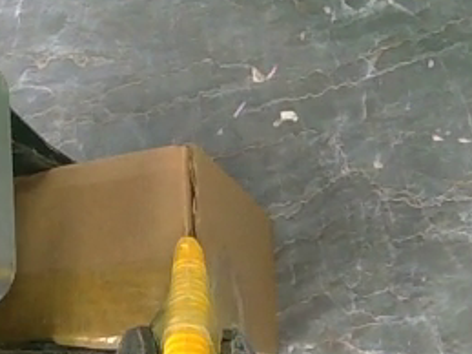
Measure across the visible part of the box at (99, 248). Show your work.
Physical size ~ 5.8 cm
Opposite edges: (97, 347), (101, 161)
Size in the image = sqrt((101 - 97)**2 + (347 - 161)**2) = 186 px
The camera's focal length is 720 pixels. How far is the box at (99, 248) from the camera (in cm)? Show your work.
Depth = focal length * physical size / size in the image = 720 * 5.8 / 186 = 22.5 cm
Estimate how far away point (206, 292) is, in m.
0.154
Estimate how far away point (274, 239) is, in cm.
30.8
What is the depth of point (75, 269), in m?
0.221
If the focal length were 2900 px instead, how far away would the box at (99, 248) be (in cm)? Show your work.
Depth = focal length * physical size / size in the image = 2900 * 5.8 / 186 = 90.4 cm
